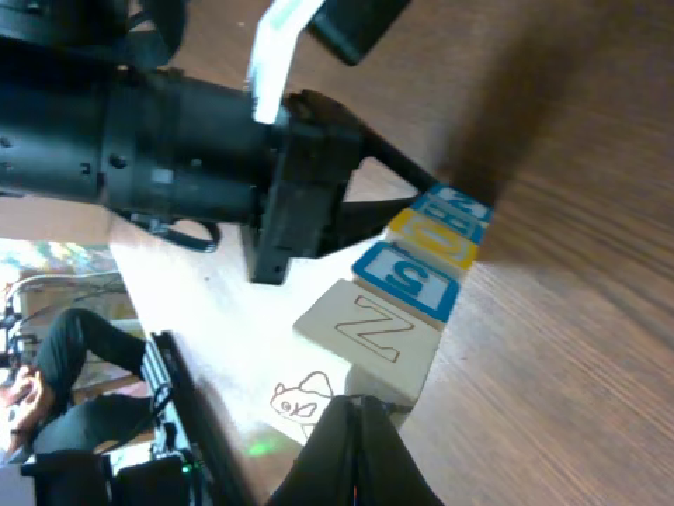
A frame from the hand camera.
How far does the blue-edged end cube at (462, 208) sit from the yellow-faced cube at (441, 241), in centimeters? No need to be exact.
About 4 cm.
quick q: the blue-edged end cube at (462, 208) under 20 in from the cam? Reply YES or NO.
YES
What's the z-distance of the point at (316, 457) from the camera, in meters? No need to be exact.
That's 0.07 m.
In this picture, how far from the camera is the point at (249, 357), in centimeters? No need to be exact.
The camera is 40 cm from the point at (249, 357).
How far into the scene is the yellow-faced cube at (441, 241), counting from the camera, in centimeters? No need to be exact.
I'd say 17 cm.
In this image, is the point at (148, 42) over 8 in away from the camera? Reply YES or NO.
NO
